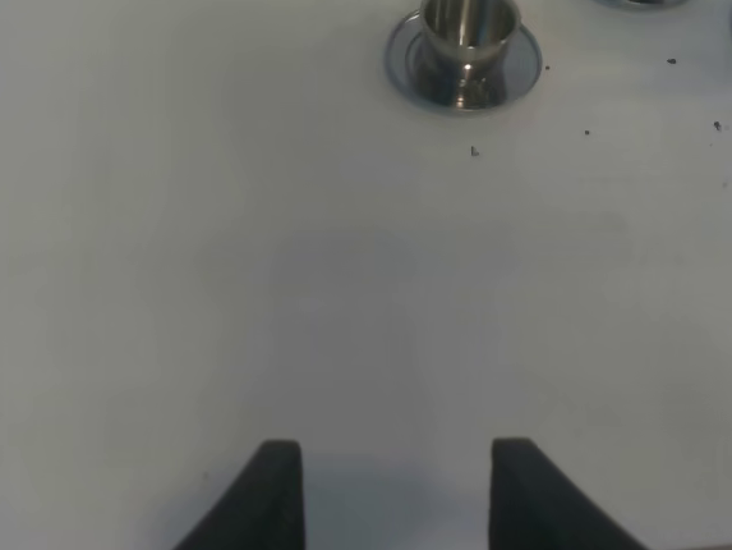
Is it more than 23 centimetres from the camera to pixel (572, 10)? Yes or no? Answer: yes
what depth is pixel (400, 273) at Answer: approx. 42.2 centimetres
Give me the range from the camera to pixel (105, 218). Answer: approx. 44.1 centimetres
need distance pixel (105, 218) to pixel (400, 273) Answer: approx. 16.9 centimetres
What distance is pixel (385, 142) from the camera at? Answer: approx. 47.4 centimetres
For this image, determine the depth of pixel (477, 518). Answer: approx. 35.2 centimetres
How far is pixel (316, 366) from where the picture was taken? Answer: approx. 39.2 centimetres
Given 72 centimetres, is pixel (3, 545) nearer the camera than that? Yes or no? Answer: yes
